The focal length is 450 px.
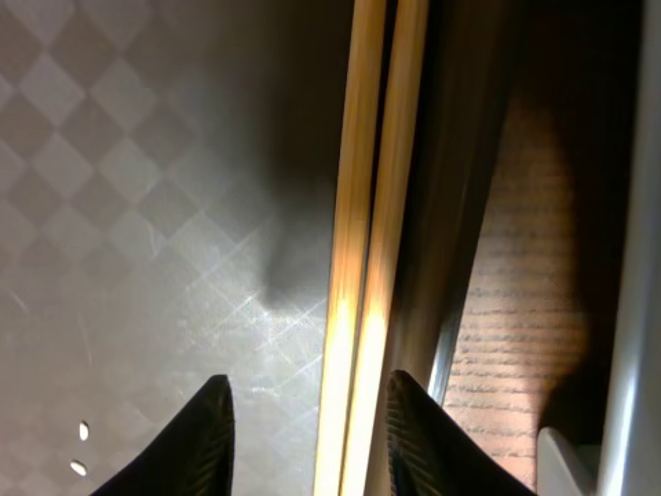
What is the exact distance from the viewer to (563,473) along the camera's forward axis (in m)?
0.110

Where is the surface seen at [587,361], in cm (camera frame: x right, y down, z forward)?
(6.6, 2.9, 11.7)

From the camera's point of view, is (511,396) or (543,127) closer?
(543,127)

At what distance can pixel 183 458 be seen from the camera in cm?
6.3

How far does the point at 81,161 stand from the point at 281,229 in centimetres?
5.2

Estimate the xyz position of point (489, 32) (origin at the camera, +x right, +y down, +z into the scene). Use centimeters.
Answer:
(2.9, -4.0, 8.3)

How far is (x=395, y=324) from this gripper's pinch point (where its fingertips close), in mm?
29

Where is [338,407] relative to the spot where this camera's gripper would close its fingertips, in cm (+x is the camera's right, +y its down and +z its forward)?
(0.6, 0.9, 2.7)

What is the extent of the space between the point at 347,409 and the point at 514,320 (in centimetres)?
5.0

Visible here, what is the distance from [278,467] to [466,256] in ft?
0.295

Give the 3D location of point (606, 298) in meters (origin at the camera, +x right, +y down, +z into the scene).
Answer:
(0.067, 0.012, 0.111)

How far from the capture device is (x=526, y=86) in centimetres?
9.4

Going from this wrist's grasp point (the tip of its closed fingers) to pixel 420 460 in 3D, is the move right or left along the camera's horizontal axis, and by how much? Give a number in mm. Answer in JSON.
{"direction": "right", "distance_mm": 18}

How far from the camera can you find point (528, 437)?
0.420 feet

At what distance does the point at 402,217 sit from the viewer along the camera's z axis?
0.100m

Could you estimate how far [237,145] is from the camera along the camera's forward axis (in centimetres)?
10.2

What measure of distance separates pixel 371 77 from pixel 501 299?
2.45 inches

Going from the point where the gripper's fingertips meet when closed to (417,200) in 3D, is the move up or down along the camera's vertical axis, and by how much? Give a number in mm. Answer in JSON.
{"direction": "up", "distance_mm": 45}

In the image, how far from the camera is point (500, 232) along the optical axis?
106mm

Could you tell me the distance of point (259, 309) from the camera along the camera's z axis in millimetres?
118

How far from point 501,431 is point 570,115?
86 mm

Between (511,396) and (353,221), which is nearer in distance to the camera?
(353,221)

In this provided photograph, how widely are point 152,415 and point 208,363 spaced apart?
0.029 meters

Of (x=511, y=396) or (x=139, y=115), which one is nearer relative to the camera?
(x=139, y=115)

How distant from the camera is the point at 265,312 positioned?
4.64 inches
